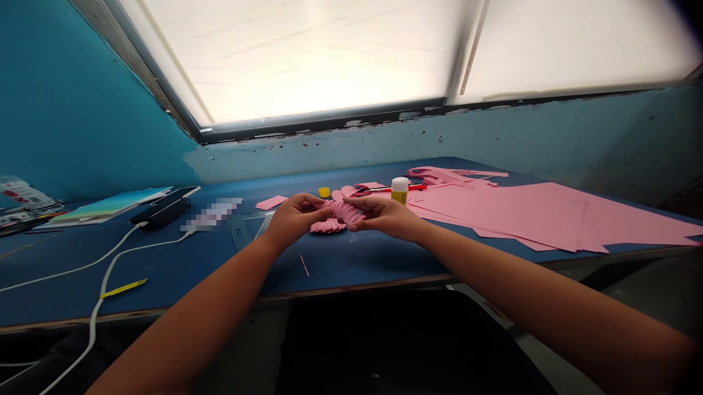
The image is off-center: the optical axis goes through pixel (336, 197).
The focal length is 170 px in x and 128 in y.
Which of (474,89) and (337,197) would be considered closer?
(337,197)

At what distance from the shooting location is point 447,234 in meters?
0.21

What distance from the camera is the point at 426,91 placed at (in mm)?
608

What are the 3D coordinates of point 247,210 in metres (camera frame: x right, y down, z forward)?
(-0.245, 0.049, 0.472)

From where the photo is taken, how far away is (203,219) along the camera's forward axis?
46.1 cm

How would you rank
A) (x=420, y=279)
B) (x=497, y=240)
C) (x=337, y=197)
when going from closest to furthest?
(x=420, y=279), (x=497, y=240), (x=337, y=197)

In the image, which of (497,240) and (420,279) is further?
(497,240)

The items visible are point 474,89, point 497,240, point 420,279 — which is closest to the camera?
point 420,279

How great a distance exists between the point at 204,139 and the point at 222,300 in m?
0.78

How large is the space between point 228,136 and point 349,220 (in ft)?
2.33

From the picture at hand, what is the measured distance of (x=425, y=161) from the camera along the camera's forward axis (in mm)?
825

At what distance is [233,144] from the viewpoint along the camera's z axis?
2.286 ft

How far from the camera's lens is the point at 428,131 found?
718 millimetres

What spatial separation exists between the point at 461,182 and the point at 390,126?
0.42 m

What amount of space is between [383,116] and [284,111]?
37.2 centimetres

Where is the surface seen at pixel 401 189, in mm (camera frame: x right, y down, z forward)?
(116, -18, 310)

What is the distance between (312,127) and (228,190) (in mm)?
478

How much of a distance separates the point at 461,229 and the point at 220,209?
58.4cm

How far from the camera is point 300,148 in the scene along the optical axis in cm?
72.4

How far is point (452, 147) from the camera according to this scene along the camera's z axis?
30.46 inches

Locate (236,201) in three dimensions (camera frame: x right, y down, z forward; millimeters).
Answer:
(-303, 16, 520)

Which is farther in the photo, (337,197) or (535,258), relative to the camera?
(337,197)

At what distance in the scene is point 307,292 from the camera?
9.34 inches
